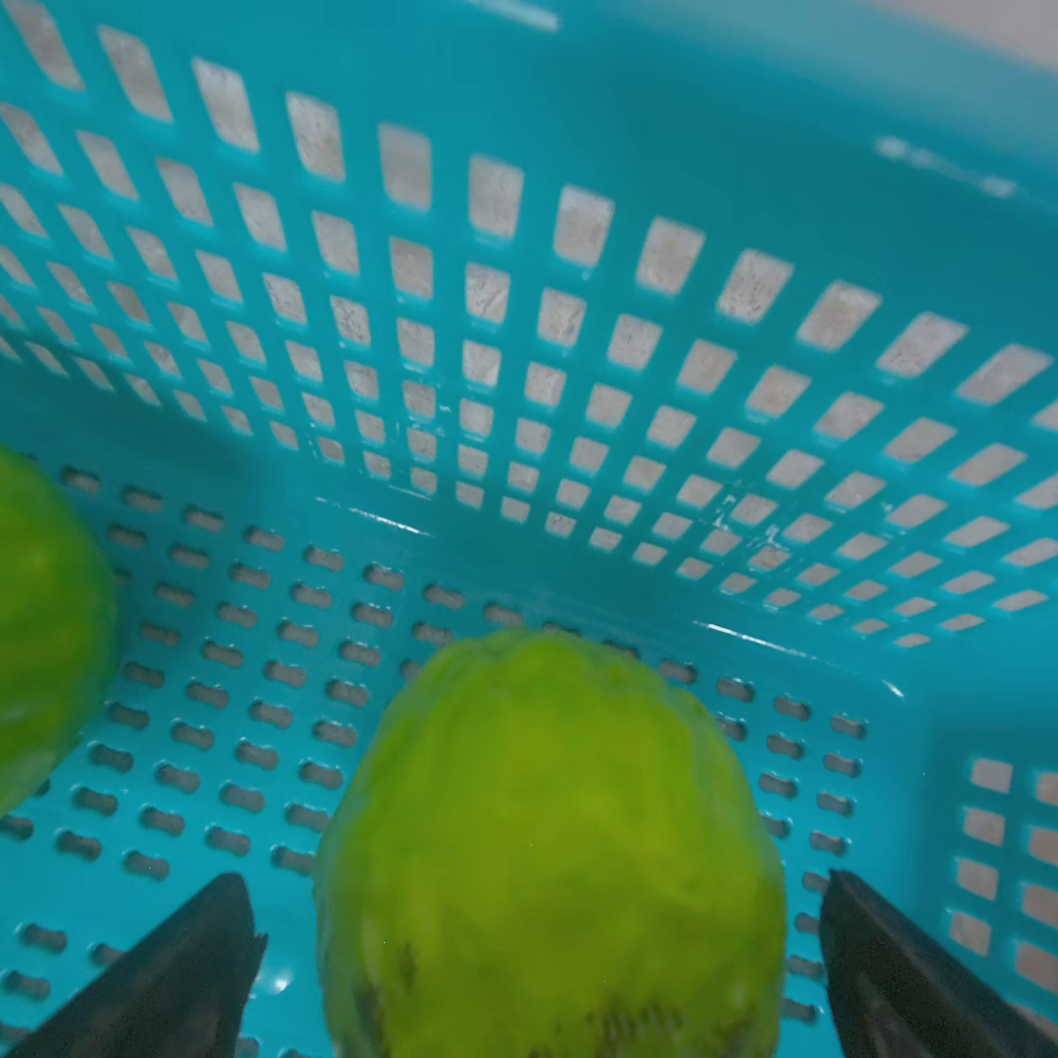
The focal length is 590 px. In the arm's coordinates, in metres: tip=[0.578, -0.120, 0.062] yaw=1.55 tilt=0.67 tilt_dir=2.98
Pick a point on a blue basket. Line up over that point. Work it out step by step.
Blue basket: at (897, 398)
Going straight down, the gripper lands at: (542, 890)
Error right in the image ≈ 0.045 m
Error up in the image ≈ 0.066 m
Image right, in the arm's axes = (cos(yaw), sin(yaw)) = (cos(1.55), sin(1.55)) = (0.021, 1.000)
Image up, in the arm's axes = (-sin(yaw), cos(yaw)) = (-1.000, 0.021)
Move = error right × image right + error up × image up = 0.045 × (0.021, 1.000) + 0.066 × (-1.000, 0.021) = (-0.065, 0.046) m
Goal = tip + move = (0.578, -0.120) + (-0.065, 0.046) = (0.513, -0.074) m
Distance to move = √((-0.065)² + 0.046²) = 0.080 m
Lined up before the move (within 0.02 m)? 0.080 ≥ 0.02, so no
